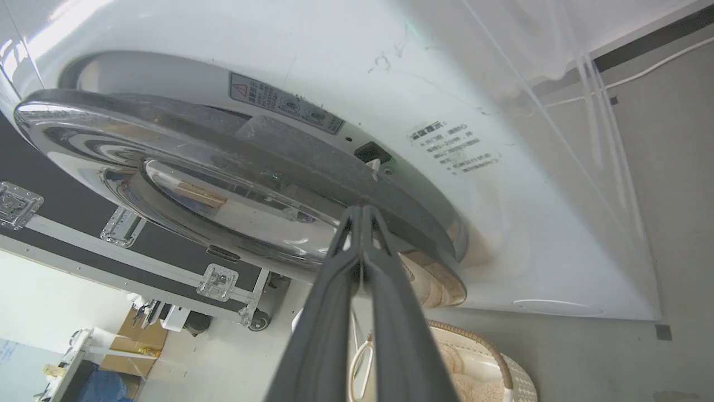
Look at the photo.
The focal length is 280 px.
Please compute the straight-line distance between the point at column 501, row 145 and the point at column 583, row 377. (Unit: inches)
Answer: ~18.8 in
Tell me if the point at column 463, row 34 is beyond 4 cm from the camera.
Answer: Yep
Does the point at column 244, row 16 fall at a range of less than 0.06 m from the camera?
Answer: Nope
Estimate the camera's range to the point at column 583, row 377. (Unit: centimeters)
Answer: ~39.6 cm
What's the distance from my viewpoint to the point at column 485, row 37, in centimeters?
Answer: ~10.7 cm
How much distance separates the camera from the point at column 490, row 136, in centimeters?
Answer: ~13.6 cm
